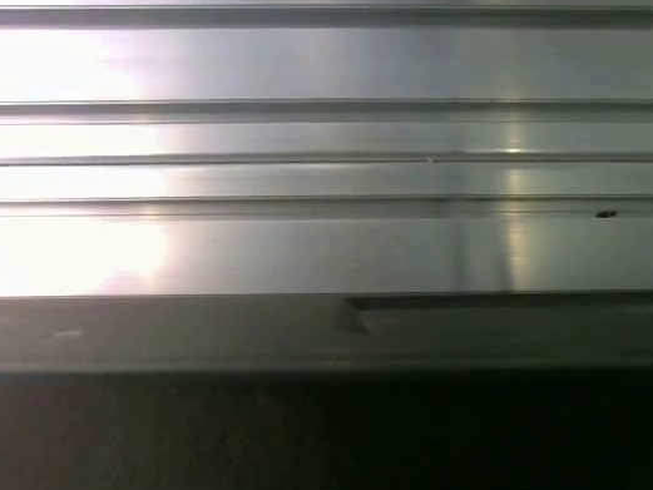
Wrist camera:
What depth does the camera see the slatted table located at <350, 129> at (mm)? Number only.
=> 216
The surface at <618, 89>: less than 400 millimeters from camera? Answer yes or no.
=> yes
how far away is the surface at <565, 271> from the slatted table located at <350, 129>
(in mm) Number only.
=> 114
